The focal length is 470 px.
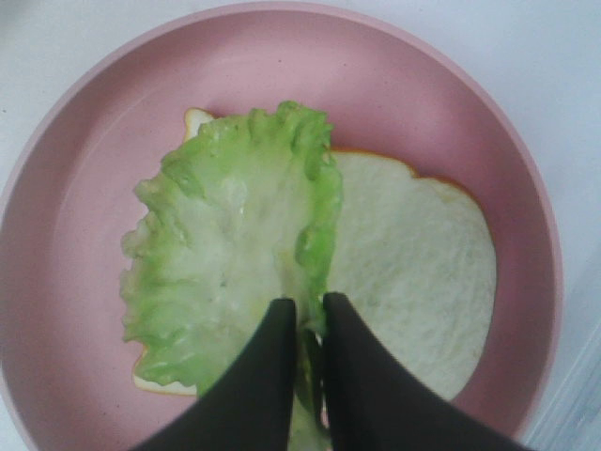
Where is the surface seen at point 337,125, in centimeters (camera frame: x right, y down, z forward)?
(1.5, -3.5, 19.4)

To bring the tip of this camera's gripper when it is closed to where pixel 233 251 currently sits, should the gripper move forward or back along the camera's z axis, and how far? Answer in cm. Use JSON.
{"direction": "forward", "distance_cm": 1.9}

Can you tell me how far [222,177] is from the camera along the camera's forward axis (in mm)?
141

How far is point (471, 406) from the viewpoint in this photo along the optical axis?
18.9 centimetres

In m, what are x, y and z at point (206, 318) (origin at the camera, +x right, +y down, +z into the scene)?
(-0.028, 0.033, 0.142)

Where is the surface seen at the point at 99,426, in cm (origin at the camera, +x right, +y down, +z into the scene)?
(-7.8, 8.4, 18.4)

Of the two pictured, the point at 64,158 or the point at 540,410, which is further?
the point at 540,410

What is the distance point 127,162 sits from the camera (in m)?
0.188

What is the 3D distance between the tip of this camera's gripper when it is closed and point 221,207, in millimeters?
45

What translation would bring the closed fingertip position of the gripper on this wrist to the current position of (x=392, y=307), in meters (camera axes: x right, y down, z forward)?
(0.034, 0.006, 0.057)

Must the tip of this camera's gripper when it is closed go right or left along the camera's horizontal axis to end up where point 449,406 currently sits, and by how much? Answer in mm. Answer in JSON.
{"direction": "right", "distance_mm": 22}

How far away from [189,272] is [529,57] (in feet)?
0.557

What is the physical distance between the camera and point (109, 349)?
0.622ft

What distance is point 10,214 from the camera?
0.552 feet

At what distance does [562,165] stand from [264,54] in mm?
137

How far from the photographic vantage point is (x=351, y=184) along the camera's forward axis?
17.1cm

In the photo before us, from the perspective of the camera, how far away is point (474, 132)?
183mm

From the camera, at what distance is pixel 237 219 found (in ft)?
0.457

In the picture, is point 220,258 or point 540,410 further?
point 540,410

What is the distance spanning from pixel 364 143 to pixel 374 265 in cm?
5.2

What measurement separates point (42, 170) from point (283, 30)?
0.103 m

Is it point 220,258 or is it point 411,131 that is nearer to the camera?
point 220,258

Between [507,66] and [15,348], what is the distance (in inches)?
8.84

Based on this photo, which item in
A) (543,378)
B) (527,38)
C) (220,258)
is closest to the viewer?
(220,258)

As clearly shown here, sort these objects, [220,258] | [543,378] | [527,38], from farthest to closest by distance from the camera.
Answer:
[527,38], [543,378], [220,258]

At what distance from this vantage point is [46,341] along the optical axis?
17.9 cm

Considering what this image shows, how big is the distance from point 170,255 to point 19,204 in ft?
0.222
